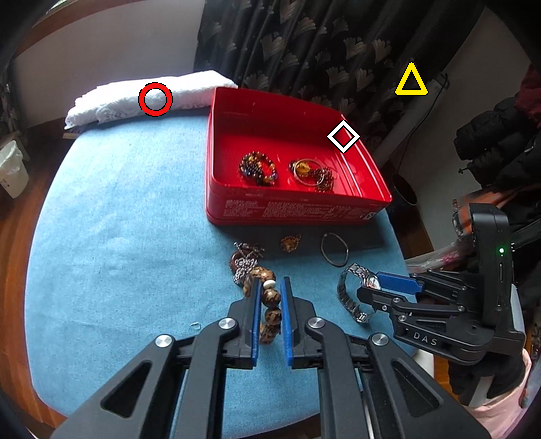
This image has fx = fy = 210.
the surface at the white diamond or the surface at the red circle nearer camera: the surface at the red circle
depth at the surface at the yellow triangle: 27.0 inches
